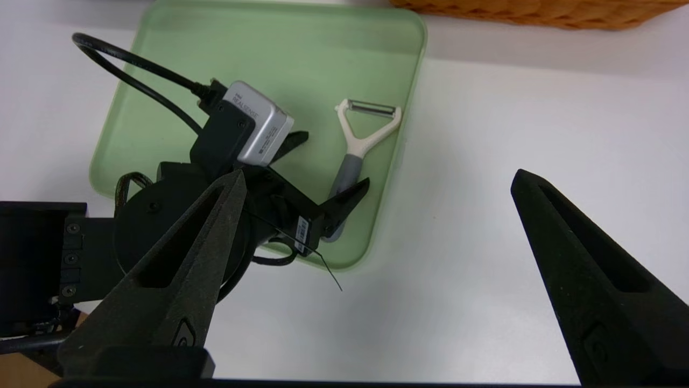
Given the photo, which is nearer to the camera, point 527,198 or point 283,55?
point 527,198

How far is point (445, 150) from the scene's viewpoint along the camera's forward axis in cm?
32.3

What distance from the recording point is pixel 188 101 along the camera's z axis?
0.423 m

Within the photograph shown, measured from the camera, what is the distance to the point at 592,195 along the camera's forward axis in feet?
0.924

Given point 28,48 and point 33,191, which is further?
point 28,48

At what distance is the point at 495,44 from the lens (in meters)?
0.327

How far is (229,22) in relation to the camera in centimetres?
42.5

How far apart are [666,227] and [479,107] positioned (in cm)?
17.0

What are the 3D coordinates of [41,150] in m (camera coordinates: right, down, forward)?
(-0.434, -0.066, 0.491)

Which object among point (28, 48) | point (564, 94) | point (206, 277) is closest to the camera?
point (206, 277)

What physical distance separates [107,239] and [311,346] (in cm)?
20.0

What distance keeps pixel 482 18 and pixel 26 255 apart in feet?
1.293

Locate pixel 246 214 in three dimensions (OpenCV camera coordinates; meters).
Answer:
(-0.069, 0.012, 0.241)

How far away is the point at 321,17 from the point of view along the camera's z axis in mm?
386

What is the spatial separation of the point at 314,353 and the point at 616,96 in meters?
0.346

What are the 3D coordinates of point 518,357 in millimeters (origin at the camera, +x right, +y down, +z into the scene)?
(137, 128, 277)

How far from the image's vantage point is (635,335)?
0.200 feet

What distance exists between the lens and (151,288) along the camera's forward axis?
0.248ft

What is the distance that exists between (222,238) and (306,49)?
337 mm

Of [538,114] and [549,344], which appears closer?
[549,344]

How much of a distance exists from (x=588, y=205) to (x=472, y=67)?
158 millimetres

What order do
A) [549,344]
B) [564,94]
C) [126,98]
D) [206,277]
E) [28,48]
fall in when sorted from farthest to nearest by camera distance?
[28,48]
[126,98]
[564,94]
[549,344]
[206,277]

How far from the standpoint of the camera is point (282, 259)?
31.3cm
